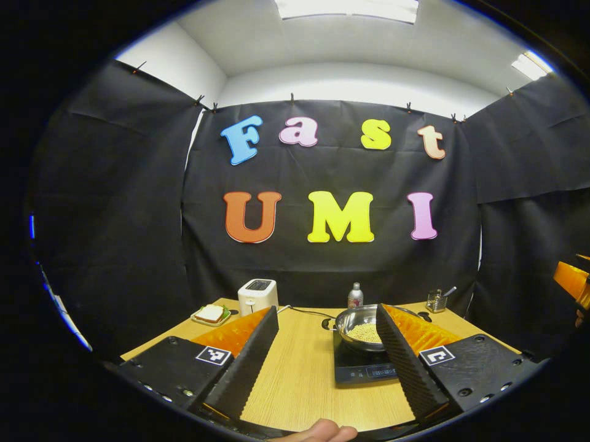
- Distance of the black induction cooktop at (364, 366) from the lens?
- 31.2 cm
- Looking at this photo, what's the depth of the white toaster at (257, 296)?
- 65.5 cm
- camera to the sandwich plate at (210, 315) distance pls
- 62.8 cm
